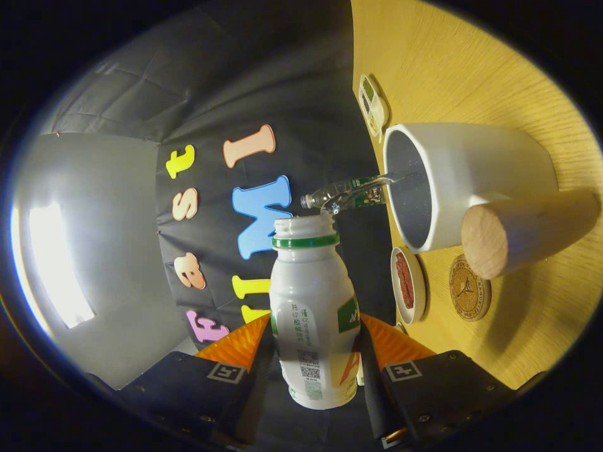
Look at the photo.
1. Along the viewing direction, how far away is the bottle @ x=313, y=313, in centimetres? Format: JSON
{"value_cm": 9.3}
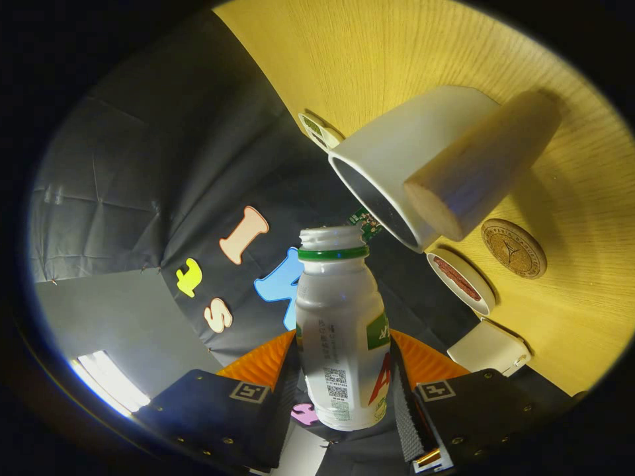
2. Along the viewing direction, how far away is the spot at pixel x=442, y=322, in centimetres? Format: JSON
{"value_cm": 63.2}
